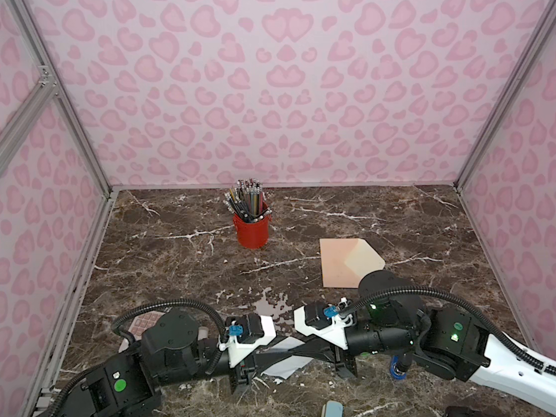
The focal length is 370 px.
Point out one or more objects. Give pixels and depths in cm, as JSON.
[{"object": "red pencil cup", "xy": [250, 238], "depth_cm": 108.6}, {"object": "blue stapler", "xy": [397, 375], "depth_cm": 84.4}]
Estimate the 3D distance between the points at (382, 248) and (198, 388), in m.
0.615
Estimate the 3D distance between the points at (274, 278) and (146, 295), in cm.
34.5
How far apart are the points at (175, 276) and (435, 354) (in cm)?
71.0
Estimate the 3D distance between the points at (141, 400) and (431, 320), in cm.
41.2
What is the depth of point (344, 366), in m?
0.538
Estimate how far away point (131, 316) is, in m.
0.429
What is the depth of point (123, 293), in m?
0.991
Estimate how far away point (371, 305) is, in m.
0.500
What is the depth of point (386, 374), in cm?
85.0
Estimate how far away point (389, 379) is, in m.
0.843
